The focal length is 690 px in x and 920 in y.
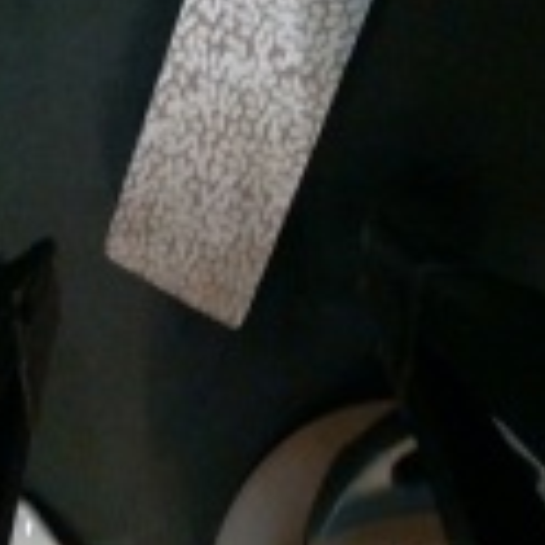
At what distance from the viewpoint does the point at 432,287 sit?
0.119 meters

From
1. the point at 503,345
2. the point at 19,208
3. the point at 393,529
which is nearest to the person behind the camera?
the point at 503,345

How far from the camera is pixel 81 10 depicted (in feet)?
0.577

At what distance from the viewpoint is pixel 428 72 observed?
0.601ft

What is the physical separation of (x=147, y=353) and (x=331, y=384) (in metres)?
0.055

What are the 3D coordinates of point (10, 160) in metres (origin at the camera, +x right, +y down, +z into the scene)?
(-0.075, -0.024, 0.189)

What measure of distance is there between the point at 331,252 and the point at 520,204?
0.051 meters

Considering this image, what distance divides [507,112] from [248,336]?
0.084 m

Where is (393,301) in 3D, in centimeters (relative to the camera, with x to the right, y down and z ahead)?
(2.2, 0.4, 13.5)

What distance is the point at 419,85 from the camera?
184 millimetres

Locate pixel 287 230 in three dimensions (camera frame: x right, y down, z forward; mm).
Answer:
(4, -9, 197)

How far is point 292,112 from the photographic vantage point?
6.41 inches

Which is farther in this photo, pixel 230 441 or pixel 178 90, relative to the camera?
pixel 230 441

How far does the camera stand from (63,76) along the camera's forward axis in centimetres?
18.2

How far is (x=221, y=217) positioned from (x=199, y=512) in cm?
8.9

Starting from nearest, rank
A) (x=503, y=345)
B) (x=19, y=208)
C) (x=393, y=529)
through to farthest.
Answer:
(x=503, y=345), (x=393, y=529), (x=19, y=208)

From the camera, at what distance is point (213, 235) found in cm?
17.1

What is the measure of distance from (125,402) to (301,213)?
0.071 meters

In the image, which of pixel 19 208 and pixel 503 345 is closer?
pixel 503 345

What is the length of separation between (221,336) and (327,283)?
3.3 cm

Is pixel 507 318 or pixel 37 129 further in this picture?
pixel 37 129

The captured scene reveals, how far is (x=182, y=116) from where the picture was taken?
162 millimetres

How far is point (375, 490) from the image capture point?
164 mm
